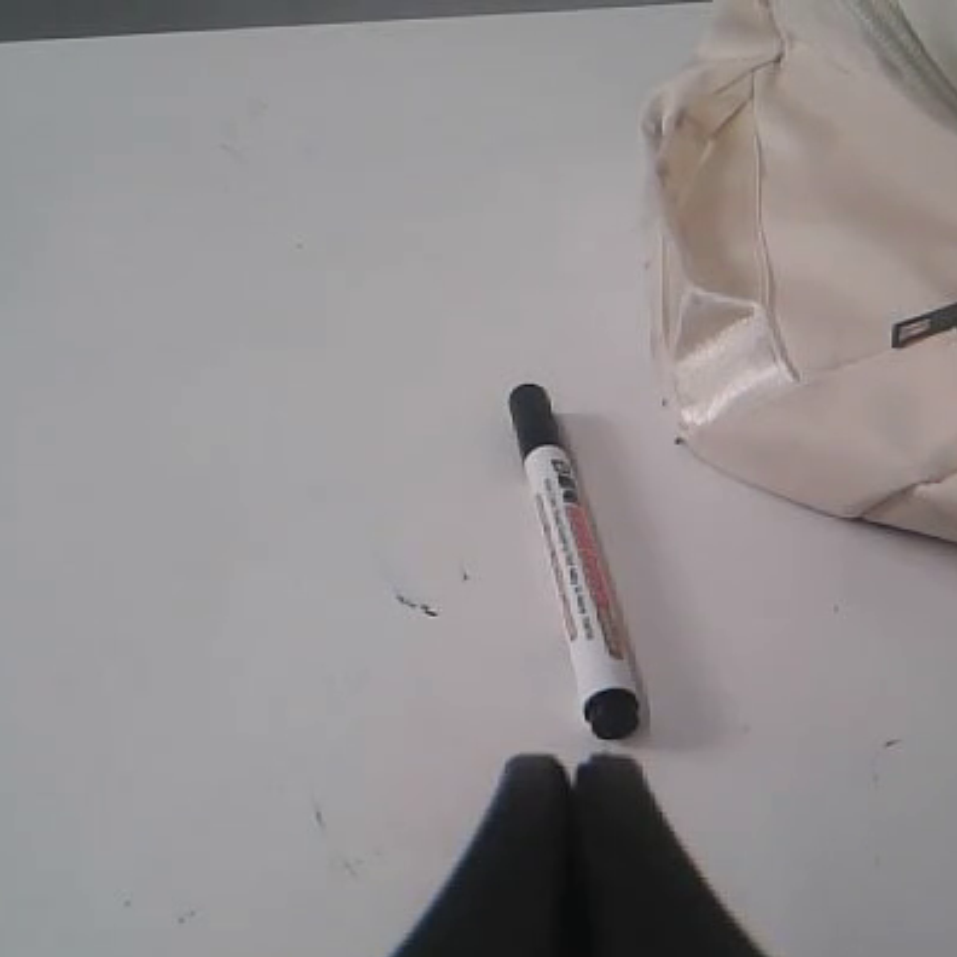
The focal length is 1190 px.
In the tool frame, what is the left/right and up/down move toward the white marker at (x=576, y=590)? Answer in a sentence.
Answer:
The alignment correction needed for the white marker at (x=576, y=590) in the tool frame is 0.5 centimetres to the right and 6.0 centimetres down.
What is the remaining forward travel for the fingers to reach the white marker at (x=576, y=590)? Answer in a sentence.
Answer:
The approach depth from the fingertips to the white marker at (x=576, y=590) is about 20.0 centimetres.
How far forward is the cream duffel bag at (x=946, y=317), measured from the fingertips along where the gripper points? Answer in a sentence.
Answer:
In the pointing direction, the distance still to close between the jaws and the cream duffel bag at (x=946, y=317) is 23.6 centimetres.
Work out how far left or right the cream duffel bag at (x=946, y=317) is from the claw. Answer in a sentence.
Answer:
The left/right displacement of the cream duffel bag at (x=946, y=317) relative to the tool tip is 10.9 centimetres to the right.
